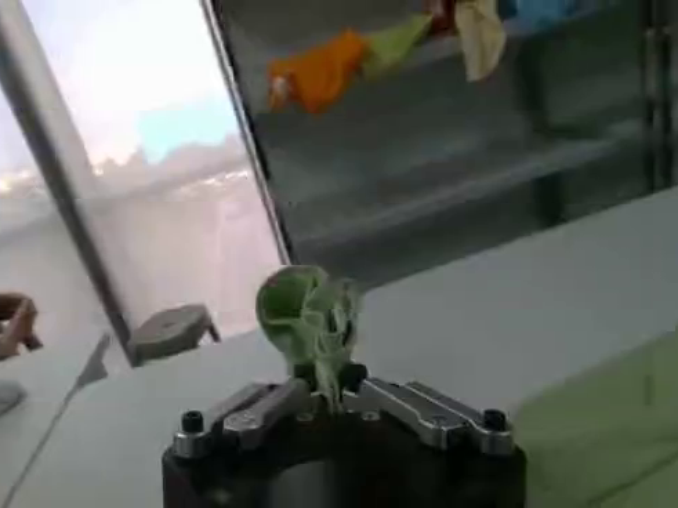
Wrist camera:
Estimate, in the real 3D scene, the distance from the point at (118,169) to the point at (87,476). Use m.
Best guess: 1.345m.
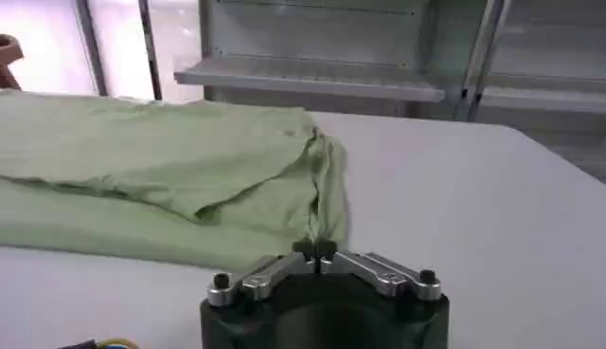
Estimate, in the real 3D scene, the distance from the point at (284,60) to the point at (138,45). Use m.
Best guess: 0.824m.
